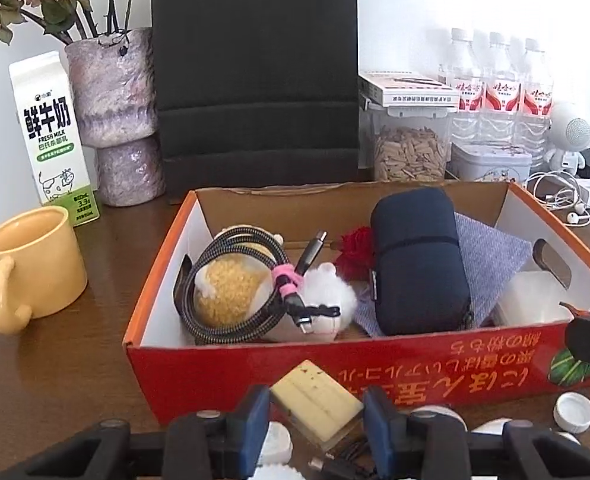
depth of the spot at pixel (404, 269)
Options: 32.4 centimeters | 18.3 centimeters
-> 32.4 centimeters
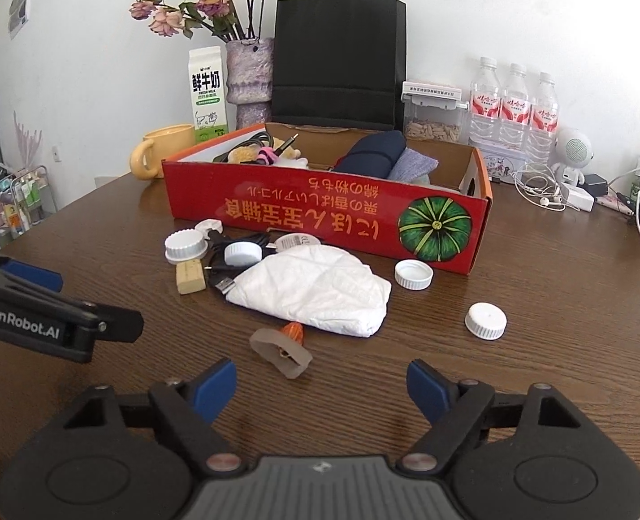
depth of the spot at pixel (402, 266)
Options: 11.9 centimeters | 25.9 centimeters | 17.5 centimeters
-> 25.9 centimeters
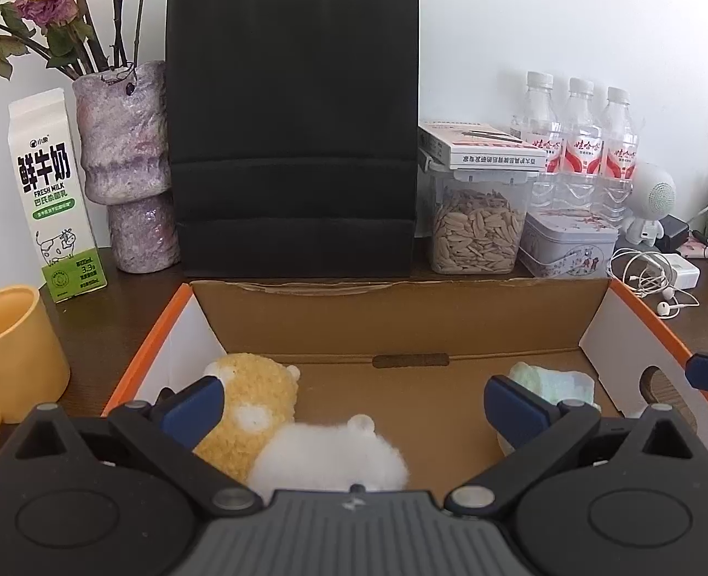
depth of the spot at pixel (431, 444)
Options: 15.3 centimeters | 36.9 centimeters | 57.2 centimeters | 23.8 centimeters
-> 23.8 centimeters
